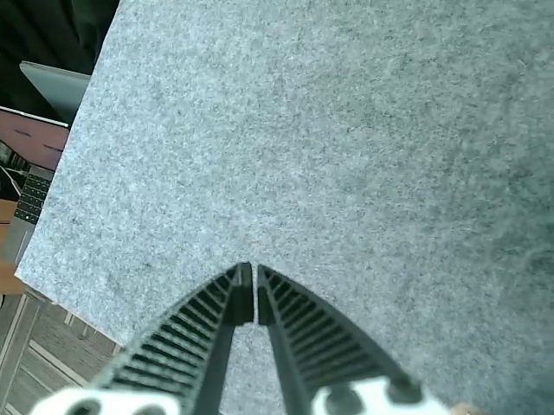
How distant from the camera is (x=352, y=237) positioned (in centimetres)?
29.3

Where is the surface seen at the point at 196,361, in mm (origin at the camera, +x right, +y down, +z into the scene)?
(-18, 35, 89)

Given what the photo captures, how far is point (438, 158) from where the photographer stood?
0.910ft

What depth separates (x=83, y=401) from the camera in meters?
0.073

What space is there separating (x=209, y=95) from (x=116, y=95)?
4.55 inches

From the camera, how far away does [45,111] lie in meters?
0.804

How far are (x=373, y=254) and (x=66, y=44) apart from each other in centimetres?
53.1

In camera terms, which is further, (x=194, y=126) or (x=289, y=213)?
(x=194, y=126)

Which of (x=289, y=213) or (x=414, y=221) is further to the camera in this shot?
(x=289, y=213)

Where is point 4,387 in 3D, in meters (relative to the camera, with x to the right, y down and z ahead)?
(-0.964, 0.641, 1.381)

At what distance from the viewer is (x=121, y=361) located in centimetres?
8.8

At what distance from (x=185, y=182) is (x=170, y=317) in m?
0.265

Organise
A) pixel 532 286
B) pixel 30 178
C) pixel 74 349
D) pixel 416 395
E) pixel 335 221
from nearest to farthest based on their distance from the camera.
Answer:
1. pixel 416 395
2. pixel 532 286
3. pixel 335 221
4. pixel 30 178
5. pixel 74 349

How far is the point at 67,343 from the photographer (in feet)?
4.216

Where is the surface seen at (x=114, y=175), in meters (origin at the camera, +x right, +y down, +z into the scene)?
(-0.162, -0.032, 0.394)

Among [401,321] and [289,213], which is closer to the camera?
[401,321]

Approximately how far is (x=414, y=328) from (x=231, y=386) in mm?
151

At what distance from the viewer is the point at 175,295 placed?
34.6 centimetres

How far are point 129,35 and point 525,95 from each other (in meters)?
0.371

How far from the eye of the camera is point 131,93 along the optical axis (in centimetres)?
40.1

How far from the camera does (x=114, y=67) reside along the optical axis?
0.415m

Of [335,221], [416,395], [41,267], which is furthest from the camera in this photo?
[41,267]

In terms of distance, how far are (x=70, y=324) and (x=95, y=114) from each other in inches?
43.87
